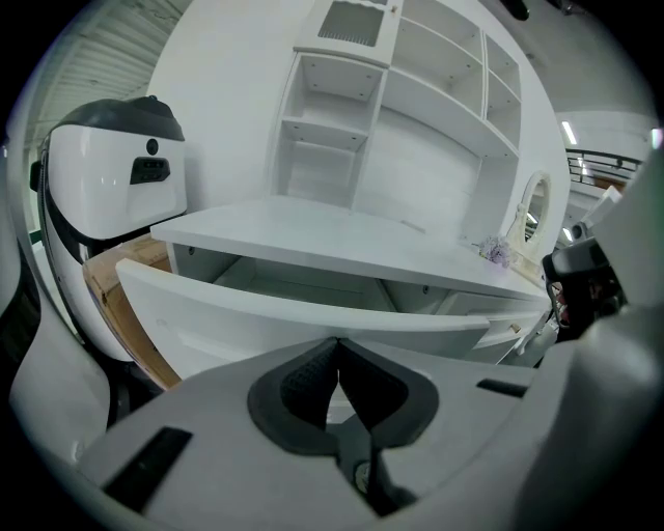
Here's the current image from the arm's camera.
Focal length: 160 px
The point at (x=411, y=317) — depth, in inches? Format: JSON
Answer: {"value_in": 4.8}
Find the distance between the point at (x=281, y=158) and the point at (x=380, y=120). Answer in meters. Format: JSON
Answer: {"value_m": 0.473}
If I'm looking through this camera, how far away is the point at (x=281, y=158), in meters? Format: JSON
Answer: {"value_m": 0.444}
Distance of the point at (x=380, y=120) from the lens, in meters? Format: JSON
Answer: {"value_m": 0.529}
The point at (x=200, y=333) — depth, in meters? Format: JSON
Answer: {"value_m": 0.108}
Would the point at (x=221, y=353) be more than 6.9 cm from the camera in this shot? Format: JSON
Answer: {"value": true}
